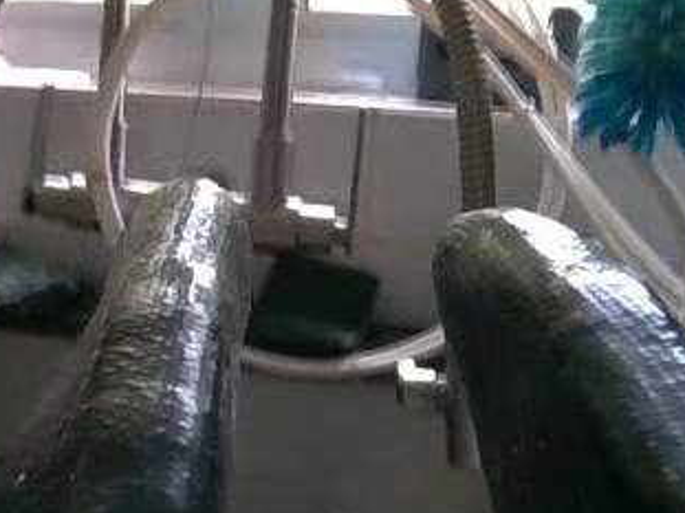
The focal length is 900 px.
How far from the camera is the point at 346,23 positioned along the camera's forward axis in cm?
56.3

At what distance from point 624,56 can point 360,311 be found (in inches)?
8.67

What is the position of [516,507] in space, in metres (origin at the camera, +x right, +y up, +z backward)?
(0.015, -0.022, -0.080)

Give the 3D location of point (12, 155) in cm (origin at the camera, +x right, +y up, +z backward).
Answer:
(-21.3, 6.5, -54.3)

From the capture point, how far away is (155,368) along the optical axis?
64 mm

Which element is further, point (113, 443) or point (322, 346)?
point (322, 346)

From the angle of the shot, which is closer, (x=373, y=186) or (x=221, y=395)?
(x=221, y=395)

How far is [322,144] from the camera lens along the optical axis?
49.1cm

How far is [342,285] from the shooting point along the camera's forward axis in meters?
0.516

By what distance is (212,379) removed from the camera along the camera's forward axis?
0.066 m

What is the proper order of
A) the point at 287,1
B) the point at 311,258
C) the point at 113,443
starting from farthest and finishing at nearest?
the point at 311,258
the point at 287,1
the point at 113,443

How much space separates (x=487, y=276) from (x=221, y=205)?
1.10 inches

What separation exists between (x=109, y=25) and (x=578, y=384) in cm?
45.3

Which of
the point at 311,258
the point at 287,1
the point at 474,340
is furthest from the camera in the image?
the point at 311,258

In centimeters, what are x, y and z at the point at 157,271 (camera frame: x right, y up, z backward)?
(-1.6, -0.1, -7.5)

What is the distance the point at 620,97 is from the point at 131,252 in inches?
11.47

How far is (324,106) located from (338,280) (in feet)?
0.333

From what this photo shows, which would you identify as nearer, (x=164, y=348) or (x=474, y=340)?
(x=164, y=348)

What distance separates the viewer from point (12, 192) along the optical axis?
54.7cm

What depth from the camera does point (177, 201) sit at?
0.295 ft

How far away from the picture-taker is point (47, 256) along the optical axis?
0.536 m

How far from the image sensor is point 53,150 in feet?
1.731

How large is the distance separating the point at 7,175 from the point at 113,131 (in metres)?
0.108
